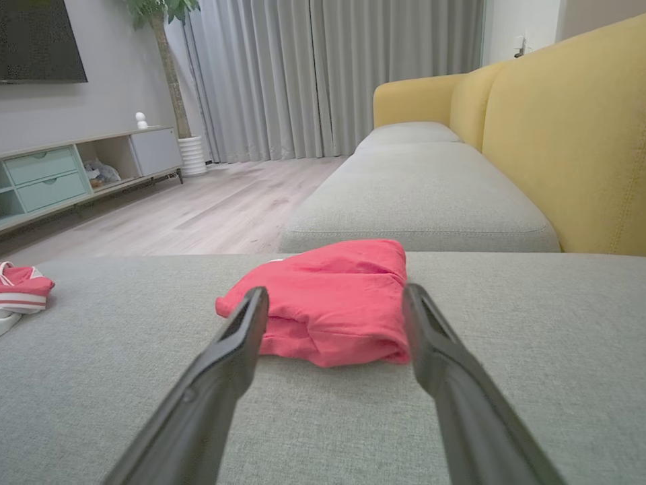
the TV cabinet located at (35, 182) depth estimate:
1.893 meters
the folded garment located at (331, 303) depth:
0.250 meters
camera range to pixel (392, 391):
0.222 meters
